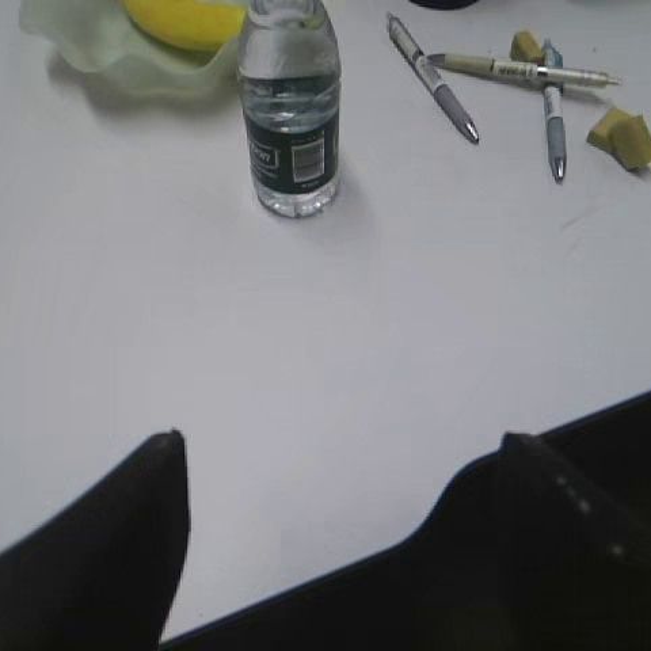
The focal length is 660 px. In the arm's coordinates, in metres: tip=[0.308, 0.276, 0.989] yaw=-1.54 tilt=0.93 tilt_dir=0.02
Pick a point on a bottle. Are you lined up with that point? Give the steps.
Bottle: pixel (289, 50)
Spot straight below the gripper: (326, 642)
Error right in the image ≈ -0.021 m
Error up in the image ≈ 0.260 m
Image right, in the arm's axes = (cos(yaw), sin(yaw)) = (cos(-1.54), sin(-1.54)) = (0.031, -1.000)
Image up, in the arm's axes = (-sin(yaw), cos(yaw)) = (1.000, 0.031)
Move = error right · image right + error up · image up = -0.021 · (0.031, -1.000) + 0.260 · (1.000, 0.031) = (0.259, 0.029) m
Target = tip + move = (0.308, 0.276) + (0.259, 0.029) = (0.567, 0.305) m
Length of the move = √(0.259² + 0.029²) = 0.261 m
Lined up (within 0.02 m)? 0.261 ≥ 0.02, so no
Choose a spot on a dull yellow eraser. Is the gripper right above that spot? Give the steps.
Dull yellow eraser: pixel (632, 143)
Spot straight below the gripper: (326, 642)
Error right in the image ≈ 0.202 m
Error up in the image ≈ 0.297 m
Image right, in the arm's axes = (cos(yaw), sin(yaw)) = (cos(-1.54), sin(-1.54)) = (0.031, -1.000)
Image up, in the arm's axes = (-sin(yaw), cos(yaw)) = (1.000, 0.031)
Move = error right · image right + error up · image up = 0.202 · (0.031, -1.000) + 0.297 · (1.000, 0.031) = (0.303, -0.193) m
Target = tip + move = (0.308, 0.276) + (0.303, -0.193) = (0.611, 0.083) m
Length of the move = √(0.303² + (-0.193)²) = 0.359 m
Lined up (within 0.02 m)? 0.359 ≥ 0.02, so no
